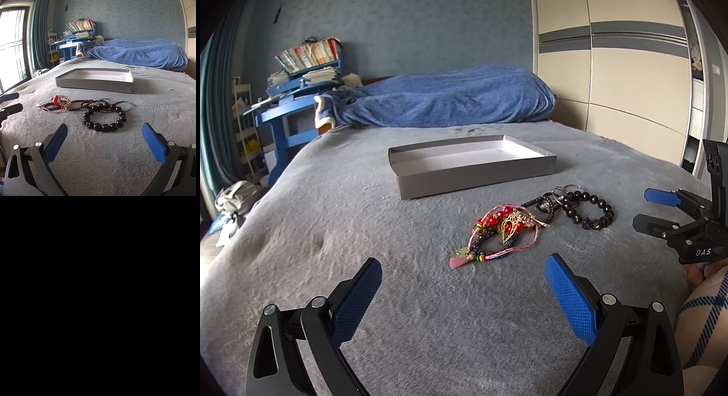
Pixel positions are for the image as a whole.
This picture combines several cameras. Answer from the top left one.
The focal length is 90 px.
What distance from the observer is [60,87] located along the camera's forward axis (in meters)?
0.351

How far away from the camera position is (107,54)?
1.015 meters

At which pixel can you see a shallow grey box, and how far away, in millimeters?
(94,85), 302 millimeters

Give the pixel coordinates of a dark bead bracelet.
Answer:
[105,118]

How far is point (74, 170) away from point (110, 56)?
1.095m

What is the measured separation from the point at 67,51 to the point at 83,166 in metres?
2.222

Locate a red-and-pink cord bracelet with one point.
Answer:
[56,104]

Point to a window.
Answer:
(7, 52)

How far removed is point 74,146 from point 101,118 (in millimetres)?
82

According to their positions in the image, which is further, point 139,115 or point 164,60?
point 164,60

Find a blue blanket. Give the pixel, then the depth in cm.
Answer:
(135, 52), 88.2 cm

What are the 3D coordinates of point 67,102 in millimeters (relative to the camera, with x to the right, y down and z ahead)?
(-78, 11, 227)

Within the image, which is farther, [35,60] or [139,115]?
[35,60]

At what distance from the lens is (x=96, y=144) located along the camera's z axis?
5.24 inches

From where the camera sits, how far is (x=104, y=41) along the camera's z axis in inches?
50.15

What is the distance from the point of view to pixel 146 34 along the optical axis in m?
1.287

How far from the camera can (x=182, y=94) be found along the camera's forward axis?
0.270 m

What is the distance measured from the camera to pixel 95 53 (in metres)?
1.048

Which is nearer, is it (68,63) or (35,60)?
(68,63)

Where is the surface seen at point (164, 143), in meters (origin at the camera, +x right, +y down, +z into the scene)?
(0.059, 0.041, 0.059)

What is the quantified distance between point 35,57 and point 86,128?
2.114 metres

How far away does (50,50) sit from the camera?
182.8cm

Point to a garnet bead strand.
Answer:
(80, 104)
